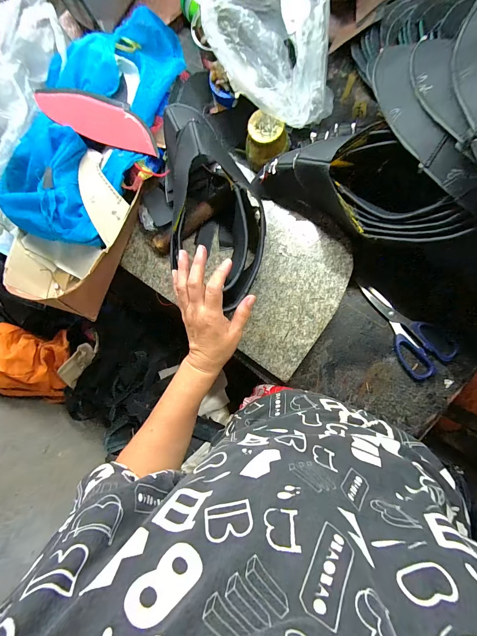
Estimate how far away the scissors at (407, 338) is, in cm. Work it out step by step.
Opposite edges: (358, 283), (453, 361)
True span across the line of sight ≈ 19.9 cm
Apparent span = √((453 - 358)² + (361 - 283)²) = 123 px
Focal length ≈ 270 px
Depth = focal length · true span / apparent span = 270 · 19.9 / 123 = 43.7 cm
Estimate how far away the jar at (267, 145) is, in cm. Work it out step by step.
Opposite edges: (258, 109), (258, 172)
True span across the line of sight ≈ 10.0 cm
Apparent span = 172 - 109 = 63 px
Depth = focal length · true span / apparent span = 270 · 10.0 / 63 = 42.9 cm
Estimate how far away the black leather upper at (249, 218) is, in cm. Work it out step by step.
Opposite edges: (215, 130), (224, 312)
True span across the line of sight ≈ 27.6 cm
Apparent span = √((224 - 215)² + (312 - 130)²) = 182 px
Depth = focal length · true span / apparent span = 270 · 27.6 / 182 = 40.9 cm
